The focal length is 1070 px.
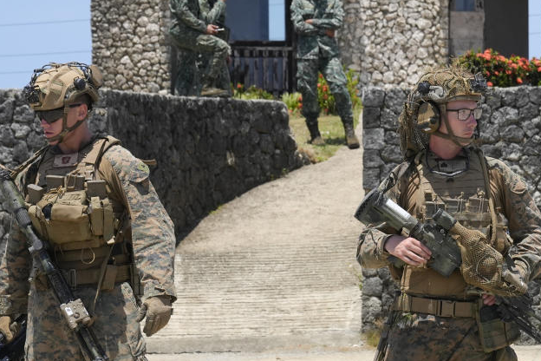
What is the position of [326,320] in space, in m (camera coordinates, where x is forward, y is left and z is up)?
(9.88, -0.52, -1.29)

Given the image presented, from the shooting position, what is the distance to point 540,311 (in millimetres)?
9403

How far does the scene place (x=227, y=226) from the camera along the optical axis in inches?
471

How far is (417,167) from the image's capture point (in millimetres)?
4875

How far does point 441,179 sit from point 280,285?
584cm

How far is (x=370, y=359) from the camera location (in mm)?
9030

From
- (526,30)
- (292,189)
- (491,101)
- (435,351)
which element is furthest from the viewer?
(526,30)

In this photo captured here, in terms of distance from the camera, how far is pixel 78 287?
15.7 ft

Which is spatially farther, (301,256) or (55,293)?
(301,256)

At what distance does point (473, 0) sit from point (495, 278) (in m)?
15.5

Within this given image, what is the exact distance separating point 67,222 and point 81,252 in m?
0.19

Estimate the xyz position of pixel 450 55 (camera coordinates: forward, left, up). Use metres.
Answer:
(19.09, -3.23, 2.23)

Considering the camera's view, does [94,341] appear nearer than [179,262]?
Yes

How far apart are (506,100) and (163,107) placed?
377 centimetres

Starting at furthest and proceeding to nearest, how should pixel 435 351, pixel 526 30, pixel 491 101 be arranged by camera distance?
1. pixel 526 30
2. pixel 491 101
3. pixel 435 351

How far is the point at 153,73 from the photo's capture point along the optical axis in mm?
18860

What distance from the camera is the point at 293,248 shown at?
1114 centimetres

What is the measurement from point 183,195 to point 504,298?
7379 millimetres

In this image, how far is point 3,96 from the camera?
9672mm

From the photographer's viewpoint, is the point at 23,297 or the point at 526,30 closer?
the point at 23,297

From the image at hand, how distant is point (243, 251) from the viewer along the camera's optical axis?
11.2 metres

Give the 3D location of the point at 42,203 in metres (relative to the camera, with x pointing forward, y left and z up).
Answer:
(4.82, 1.01, -0.10)

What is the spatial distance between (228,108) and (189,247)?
7.21ft
